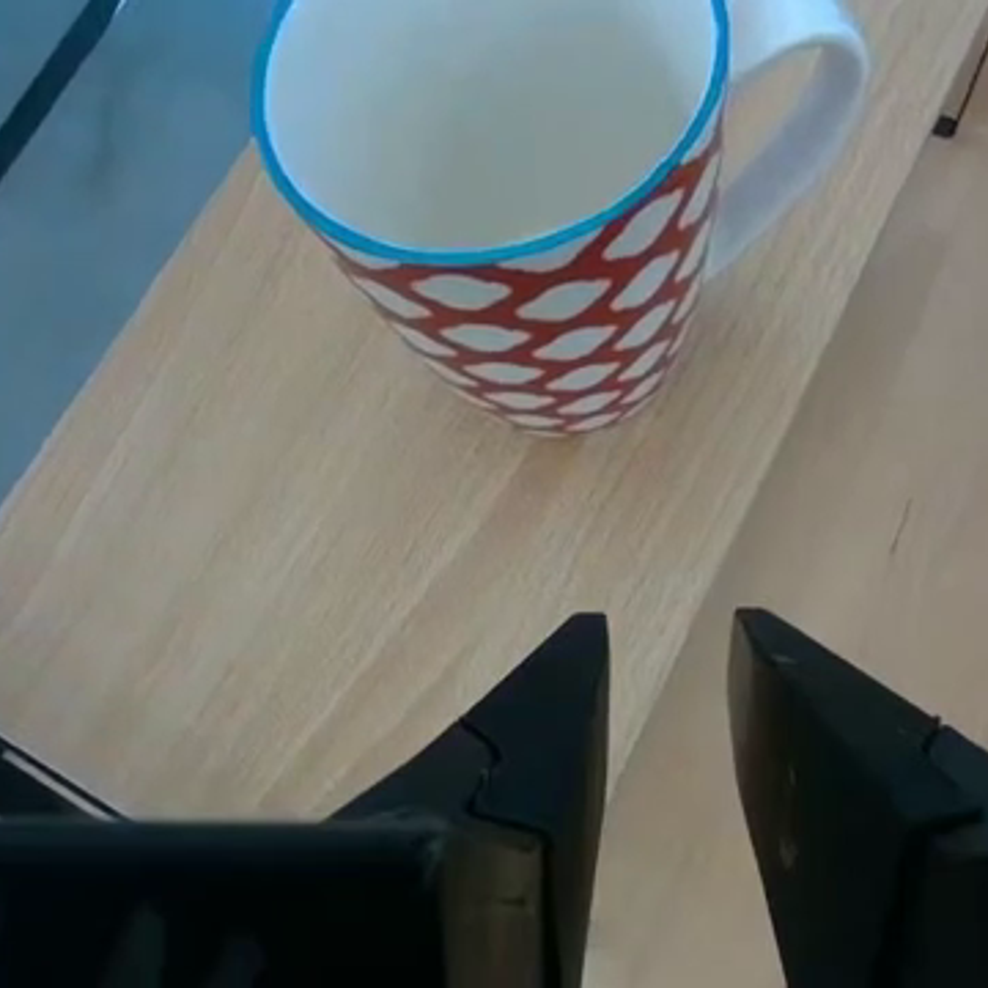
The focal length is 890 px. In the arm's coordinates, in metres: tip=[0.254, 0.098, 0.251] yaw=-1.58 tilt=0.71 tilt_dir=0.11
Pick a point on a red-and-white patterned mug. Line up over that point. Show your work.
Red-and-white patterned mug: pixel (498, 264)
Where the gripper would land: (686, 776)
Offset right in the image ≈ -0.026 m
Offset up in the image ≈ 0.066 m
Image right, in the arm's axes = (cos(yaw), sin(yaw)) = (cos(-1.58), sin(-1.58)) = (-0.009, -1.000)
Image up, in the arm's axes = (-sin(yaw), cos(yaw)) = (1.000, -0.009)
Move = offset right × image right + offset up × image up = -0.026 × (-0.009, -1.000) + 0.066 × (1.000, -0.009) = (0.066, 0.025) m
Target = tip + move = (0.254, 0.098) + (0.066, 0.025) = (0.320, 0.123) m
Length of the move = √(0.066² + 0.025²) = 0.071 m
Lined up already (within 0.02 m)? 0.071 ≥ 0.02, so no
